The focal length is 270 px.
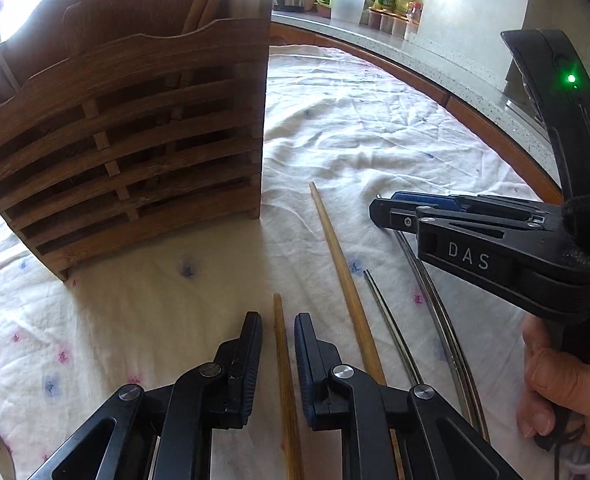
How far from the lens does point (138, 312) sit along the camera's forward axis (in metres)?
0.119

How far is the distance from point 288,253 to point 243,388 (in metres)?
0.092

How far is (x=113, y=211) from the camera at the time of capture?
111mm

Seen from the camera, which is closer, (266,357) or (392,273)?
(266,357)

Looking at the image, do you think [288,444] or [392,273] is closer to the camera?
[288,444]

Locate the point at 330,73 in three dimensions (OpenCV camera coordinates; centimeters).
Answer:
(6.1, -26.5, 36.8)

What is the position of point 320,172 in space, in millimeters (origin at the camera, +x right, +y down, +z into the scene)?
(20, -52, 202)

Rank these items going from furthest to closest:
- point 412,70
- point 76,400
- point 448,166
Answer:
1. point 412,70
2. point 448,166
3. point 76,400

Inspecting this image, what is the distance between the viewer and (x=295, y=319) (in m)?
0.121

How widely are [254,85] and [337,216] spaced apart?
0.332 feet

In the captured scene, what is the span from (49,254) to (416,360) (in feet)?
0.693

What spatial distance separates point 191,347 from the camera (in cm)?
11.3

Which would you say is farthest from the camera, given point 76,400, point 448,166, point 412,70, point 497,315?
point 412,70

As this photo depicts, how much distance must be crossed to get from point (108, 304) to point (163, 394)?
83 mm

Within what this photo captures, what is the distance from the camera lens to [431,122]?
30.6 centimetres

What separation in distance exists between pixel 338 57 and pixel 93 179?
0.498m

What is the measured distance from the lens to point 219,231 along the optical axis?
157 millimetres

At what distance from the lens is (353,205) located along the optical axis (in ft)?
0.605

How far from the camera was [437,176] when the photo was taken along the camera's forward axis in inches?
8.89

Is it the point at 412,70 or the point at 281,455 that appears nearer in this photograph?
the point at 281,455

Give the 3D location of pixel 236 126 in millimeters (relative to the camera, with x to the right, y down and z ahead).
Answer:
(-26, -52, 113)

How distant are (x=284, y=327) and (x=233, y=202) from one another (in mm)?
75

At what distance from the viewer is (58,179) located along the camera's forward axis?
0.265ft
